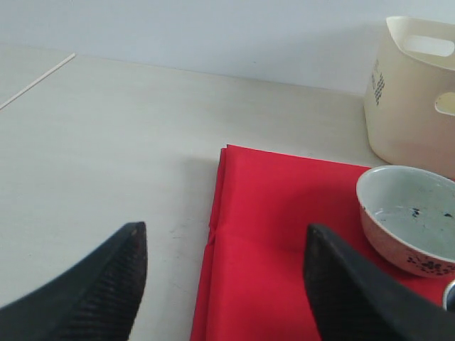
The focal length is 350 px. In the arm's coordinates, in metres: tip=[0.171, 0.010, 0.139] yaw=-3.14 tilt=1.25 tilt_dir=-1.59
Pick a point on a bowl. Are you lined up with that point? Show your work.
Bowl: pixel (407, 202)
Going straight down, the gripper lands: below the image
Offset right in the image: about 0.197 m
Offset up in the image: about 0.182 m
Image right, in the arm's axes = (cos(yaw), sin(yaw)) = (cos(-3.14), sin(-3.14)) = (-1.000, -0.002)
Image up, in the arm's axes = (-sin(yaw), cos(yaw)) = (0.002, -1.000)
Move = offset right * image right + offset up * image up = 0.197 * (-1.000, -0.002) + 0.182 * (0.002, -1.000) = (-0.197, -0.182) m
Goal = tip + move = (0.171, 0.010) + (-0.197, -0.182) = (-0.026, -0.172) m
Distance to move = sqrt((-0.197)^2 + (-0.182)^2) = 0.268 m
Lined up (within 0.02 m)? 0.268 >= 0.02, so no
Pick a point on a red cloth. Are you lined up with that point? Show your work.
Red cloth: pixel (271, 195)
Going straight down, the gripper lands: below the image
Offset right in the image: about 0.058 m
Offset up in the image: about 0.193 m
Image right, in the arm's axes = (cos(yaw), sin(yaw)) = (cos(-3.14), sin(-3.14)) = (-1.000, -0.002)
Image up, in the arm's axes = (-sin(yaw), cos(yaw)) = (0.002, -1.000)
Move = offset right * image right + offset up * image up = 0.058 * (-1.000, -0.002) + 0.193 * (0.002, -1.000) = (-0.058, -0.193) m
Goal = tip + move = (0.171, 0.010) + (-0.058, -0.193) = (0.113, -0.183) m
Distance to move = sqrt((-0.058)^2 + (-0.193)^2) = 0.202 m
Lined up (within 0.02 m)? 0.202 >= 0.02, so no
